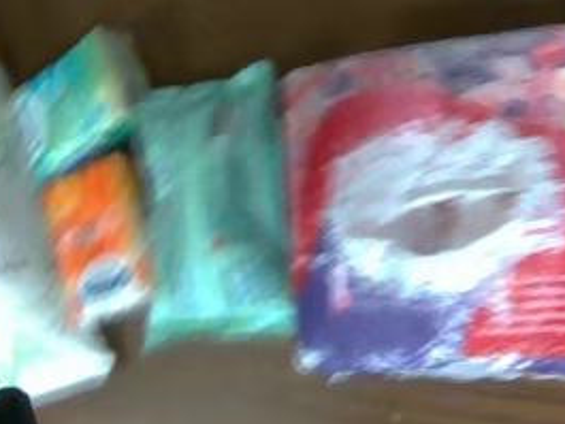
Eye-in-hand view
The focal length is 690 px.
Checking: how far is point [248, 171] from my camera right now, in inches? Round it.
12
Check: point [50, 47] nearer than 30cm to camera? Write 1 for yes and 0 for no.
0
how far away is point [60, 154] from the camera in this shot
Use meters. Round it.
0.38
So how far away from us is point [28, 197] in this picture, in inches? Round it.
15
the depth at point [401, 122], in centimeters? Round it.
25
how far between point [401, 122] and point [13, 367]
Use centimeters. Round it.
25
